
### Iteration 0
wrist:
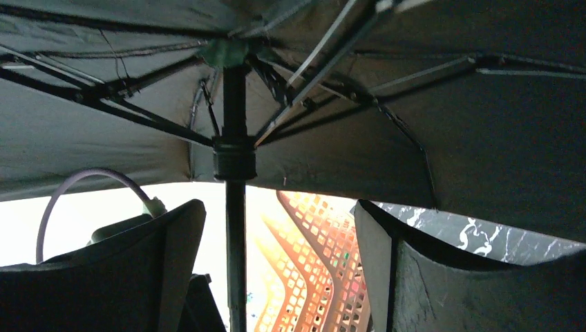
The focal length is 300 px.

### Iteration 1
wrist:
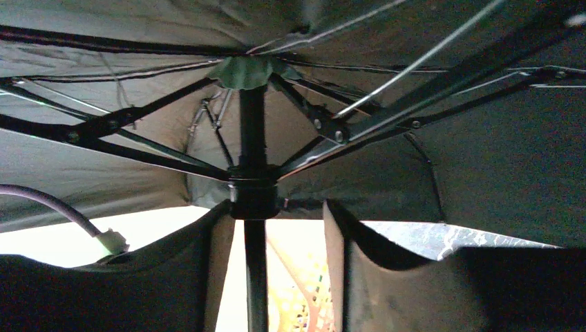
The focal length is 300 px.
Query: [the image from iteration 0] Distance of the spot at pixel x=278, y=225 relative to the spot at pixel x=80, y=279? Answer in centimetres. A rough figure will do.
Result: 55
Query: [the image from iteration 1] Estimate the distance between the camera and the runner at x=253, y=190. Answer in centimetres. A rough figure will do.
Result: 15
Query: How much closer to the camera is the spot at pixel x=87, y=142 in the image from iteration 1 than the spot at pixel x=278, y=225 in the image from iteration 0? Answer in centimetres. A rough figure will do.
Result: 48
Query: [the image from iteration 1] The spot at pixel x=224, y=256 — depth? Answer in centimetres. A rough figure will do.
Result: 13
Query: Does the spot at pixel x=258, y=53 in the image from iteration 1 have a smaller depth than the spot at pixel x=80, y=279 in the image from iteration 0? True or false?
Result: False
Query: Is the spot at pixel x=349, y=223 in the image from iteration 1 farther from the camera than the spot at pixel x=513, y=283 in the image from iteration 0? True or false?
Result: True
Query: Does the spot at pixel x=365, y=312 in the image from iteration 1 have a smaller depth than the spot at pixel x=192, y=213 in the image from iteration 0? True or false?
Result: True
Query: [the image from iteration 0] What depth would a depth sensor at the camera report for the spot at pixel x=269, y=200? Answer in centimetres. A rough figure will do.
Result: 61
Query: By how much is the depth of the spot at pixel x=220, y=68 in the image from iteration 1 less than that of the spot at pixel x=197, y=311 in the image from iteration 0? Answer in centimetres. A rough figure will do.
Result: 7
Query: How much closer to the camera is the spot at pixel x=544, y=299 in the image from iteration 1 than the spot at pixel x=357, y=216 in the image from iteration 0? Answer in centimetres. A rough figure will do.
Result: 11
